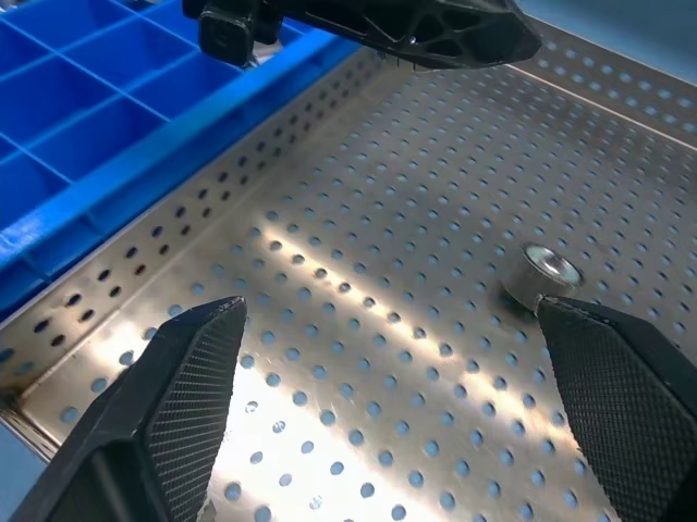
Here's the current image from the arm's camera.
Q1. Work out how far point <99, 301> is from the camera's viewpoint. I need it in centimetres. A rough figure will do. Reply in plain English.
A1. Point <99, 301> has a depth from the camera of 21 centimetres.

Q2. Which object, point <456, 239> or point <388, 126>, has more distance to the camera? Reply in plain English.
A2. Ranking point <456, 239> and point <388, 126> by depth, the farther comes out as point <388, 126>.

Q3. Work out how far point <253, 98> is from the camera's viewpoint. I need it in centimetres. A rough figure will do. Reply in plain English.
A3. In camera coordinates, point <253, 98> has a depth of 24 centimetres.

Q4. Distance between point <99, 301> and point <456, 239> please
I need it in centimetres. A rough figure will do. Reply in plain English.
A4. Point <99, 301> and point <456, 239> are 21 centimetres apart.

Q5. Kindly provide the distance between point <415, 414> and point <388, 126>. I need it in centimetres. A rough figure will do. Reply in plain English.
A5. Taking depth into account, point <415, 414> and point <388, 126> are 22 centimetres apart.

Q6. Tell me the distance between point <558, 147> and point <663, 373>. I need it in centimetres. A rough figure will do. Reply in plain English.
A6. The segment joining point <558, 147> and point <663, 373> has a length of 34 centimetres.

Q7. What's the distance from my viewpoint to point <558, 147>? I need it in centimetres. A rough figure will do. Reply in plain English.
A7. Measured from the camera, point <558, 147> is 36 centimetres away.

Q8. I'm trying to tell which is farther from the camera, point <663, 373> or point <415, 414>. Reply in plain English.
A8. Of point <663, 373> and point <415, 414>, the one sitting further away is point <415, 414>.

